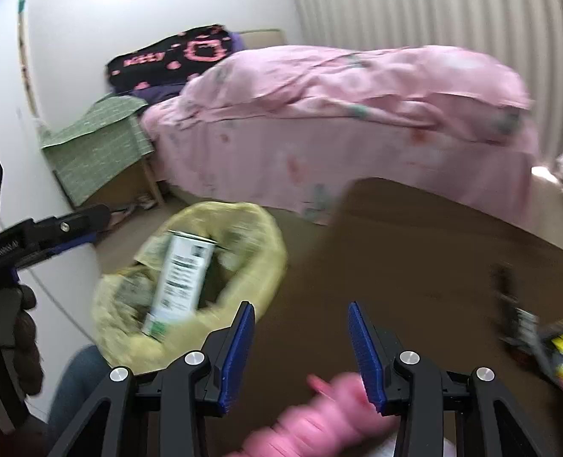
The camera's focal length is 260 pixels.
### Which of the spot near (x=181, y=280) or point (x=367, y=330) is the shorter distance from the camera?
point (x=367, y=330)

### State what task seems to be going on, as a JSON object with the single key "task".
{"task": "putting items into or taking them out of a yellow bin"}

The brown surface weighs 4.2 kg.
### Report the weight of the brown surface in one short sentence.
The brown surface weighs 4.2 kg.

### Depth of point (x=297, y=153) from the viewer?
58.3 cm

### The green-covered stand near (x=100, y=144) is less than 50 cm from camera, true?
no

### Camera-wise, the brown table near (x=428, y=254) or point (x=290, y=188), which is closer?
the brown table near (x=428, y=254)

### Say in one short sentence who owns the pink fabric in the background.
I can't tell from the photo who owns the pink fabric.

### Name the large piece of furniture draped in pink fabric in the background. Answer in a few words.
A bed or couch

